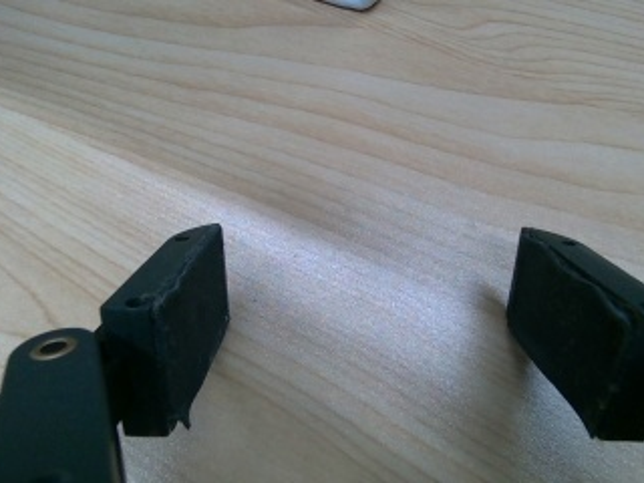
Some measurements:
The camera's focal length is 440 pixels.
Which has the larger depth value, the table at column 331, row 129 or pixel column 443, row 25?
Pixel column 443, row 25.
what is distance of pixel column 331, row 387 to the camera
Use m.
0.097 metres.
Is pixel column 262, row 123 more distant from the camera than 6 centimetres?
Yes.
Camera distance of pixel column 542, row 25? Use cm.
15.5 centimetres.
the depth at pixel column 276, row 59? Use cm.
14.7 centimetres.
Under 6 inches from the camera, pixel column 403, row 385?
Yes.
